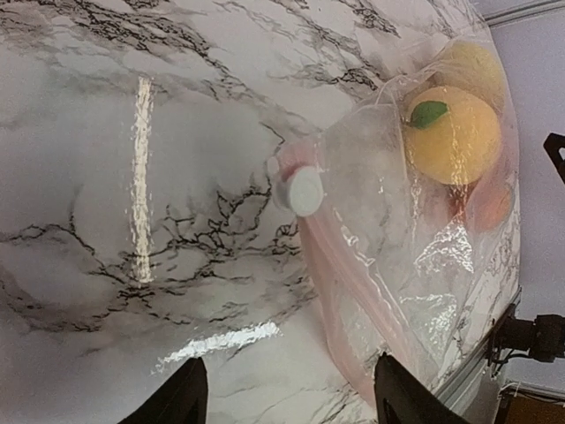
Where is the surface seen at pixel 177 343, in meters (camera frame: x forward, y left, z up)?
(0.119, 0.049, -0.056)

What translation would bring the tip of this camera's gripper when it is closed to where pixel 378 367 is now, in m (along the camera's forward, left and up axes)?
(-0.003, -0.030, 0.002)

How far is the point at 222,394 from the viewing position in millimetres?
130

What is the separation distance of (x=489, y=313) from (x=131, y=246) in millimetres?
516

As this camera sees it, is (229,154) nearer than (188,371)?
No

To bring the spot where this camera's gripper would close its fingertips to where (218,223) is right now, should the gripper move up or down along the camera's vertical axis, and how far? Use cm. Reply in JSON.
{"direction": "up", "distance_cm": 5.1}

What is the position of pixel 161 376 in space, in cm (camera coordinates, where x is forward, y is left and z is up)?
(11.3, 5.7, -7.1)

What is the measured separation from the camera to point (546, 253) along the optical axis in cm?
54.0

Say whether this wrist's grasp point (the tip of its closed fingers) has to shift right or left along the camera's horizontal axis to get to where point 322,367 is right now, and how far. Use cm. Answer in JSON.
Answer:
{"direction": "right", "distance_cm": 2.1}

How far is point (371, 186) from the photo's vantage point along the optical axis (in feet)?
0.647

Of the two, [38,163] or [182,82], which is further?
[182,82]

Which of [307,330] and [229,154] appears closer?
[229,154]

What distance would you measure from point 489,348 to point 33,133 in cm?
61.9

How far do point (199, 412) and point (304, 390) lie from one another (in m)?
0.097

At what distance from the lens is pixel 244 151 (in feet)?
0.463

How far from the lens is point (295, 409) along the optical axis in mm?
157

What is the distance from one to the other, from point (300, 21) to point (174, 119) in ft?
0.363

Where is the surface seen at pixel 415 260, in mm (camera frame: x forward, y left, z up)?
(233, -107, -35)

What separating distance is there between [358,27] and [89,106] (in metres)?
0.201

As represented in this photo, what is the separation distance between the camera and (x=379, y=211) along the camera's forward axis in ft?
0.666

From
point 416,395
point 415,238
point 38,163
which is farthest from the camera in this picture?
point 415,238

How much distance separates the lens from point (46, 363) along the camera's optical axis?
0.083 metres

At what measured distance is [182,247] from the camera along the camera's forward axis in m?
0.122

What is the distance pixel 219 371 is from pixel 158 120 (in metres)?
0.119

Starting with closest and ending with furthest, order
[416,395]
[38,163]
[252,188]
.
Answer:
[416,395]
[38,163]
[252,188]

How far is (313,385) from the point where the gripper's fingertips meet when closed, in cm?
9.0

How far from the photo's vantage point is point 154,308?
11.4 centimetres
